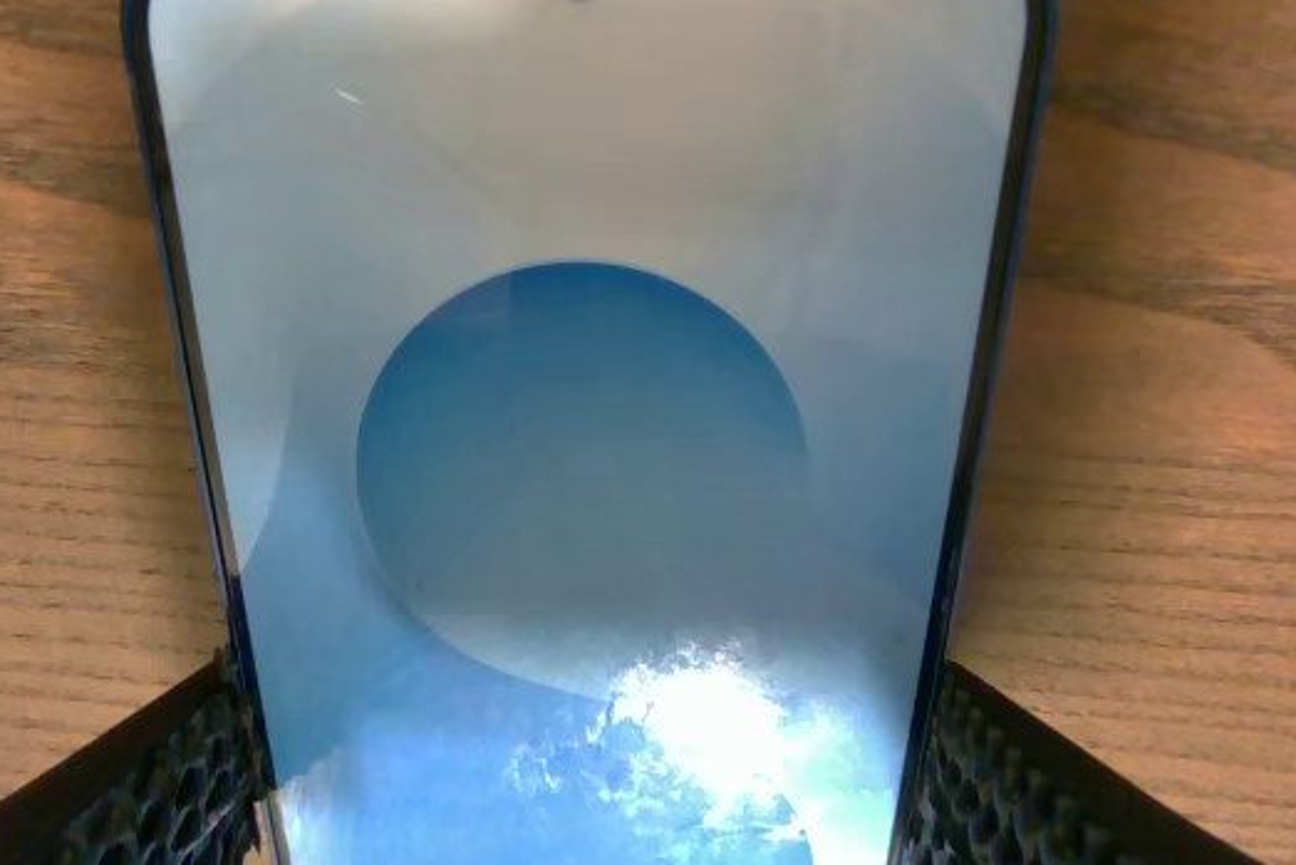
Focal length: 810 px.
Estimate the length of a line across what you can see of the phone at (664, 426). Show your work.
Physical size ≈ 7.5 cm
Edges: (197, 426), (982, 426)
Size in the image = 982 - 197 = 785 px
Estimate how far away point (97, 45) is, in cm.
7.3
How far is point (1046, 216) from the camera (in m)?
0.08
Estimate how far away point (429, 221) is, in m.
0.07
